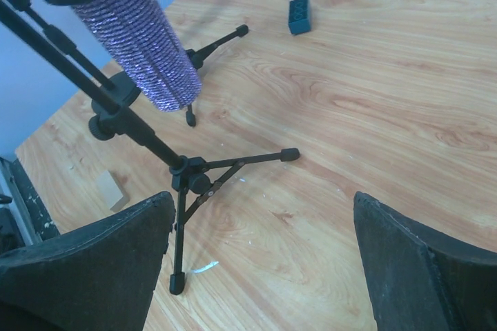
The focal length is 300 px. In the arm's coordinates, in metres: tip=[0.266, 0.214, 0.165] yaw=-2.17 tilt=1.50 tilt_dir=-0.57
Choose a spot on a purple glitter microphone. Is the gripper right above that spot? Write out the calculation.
Purple glitter microphone: at (128, 24)
Going straight down, the gripper lands at: (324, 275)
Offset right in the picture ≈ -0.043 m
Offset up in the picture ≈ 0.068 m
Picture right, in the arm's axes = (cos(yaw), sin(yaw)) = (cos(-2.17), sin(-2.17)) = (-0.564, -0.826)
Picture up, in the arm's axes = (-sin(yaw), cos(yaw)) = (0.826, -0.564)
Move = offset right × picture right + offset up × picture up = -0.043 × (-0.564, -0.826) + 0.068 × (0.826, -0.564) = (0.080, -0.003) m
Target = tip + move = (0.266, 0.214) + (0.080, -0.003) = (0.346, 0.211) m
Distance to move = √(0.080² + (-0.003)²) = 0.080 m
Lined up (within 0.02 m)? 0.080 ≥ 0.02, so no
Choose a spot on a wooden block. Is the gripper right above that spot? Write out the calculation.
Wooden block: at (113, 193)
Going straight down, the gripper lands at: (324, 275)
Offset right in the picture ≈ -0.279 m
Offset up in the picture ≈ 0.129 m
Picture right, in the arm's axes = (cos(yaw), sin(yaw)) = (cos(-2.17), sin(-2.17)) = (-0.564, -0.826)
Picture up, in the arm's axes = (-sin(yaw), cos(yaw)) = (0.826, -0.564)
Move = offset right × picture right + offset up × picture up = -0.279 × (-0.564, -0.826) + 0.129 × (0.826, -0.564) = (0.264, 0.158) m
Target = tip + move = (0.266, 0.214) + (0.264, 0.158) = (0.530, 0.372) m
Distance to move = √(0.264² + 0.158²) = 0.308 m
Lined up (within 0.02 m)? 0.308 ≥ 0.02, so no
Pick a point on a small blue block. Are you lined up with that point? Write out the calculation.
Small blue block: at (298, 20)
Going straight down, the gripper lands at: (324, 275)
Offset right in the picture ≈ 0.003 m
Offset up in the picture ≈ 0.366 m
Picture right, in the arm's axes = (cos(yaw), sin(yaw)) = (cos(-2.17), sin(-2.17)) = (-0.564, -0.826)
Picture up, in the arm's axes = (-sin(yaw), cos(yaw)) = (0.826, -0.564)
Move = offset right × picture right + offset up × picture up = 0.003 × (-0.564, -0.826) + 0.366 × (0.826, -0.564) = (0.301, -0.209) m
Target = tip + move = (0.266, 0.214) + (0.301, -0.209) = (0.567, 0.005) m
Distance to move = √(0.301² + (-0.209)²) = 0.366 m
Lined up (within 0.02 m)? 0.366 ≥ 0.02, so no
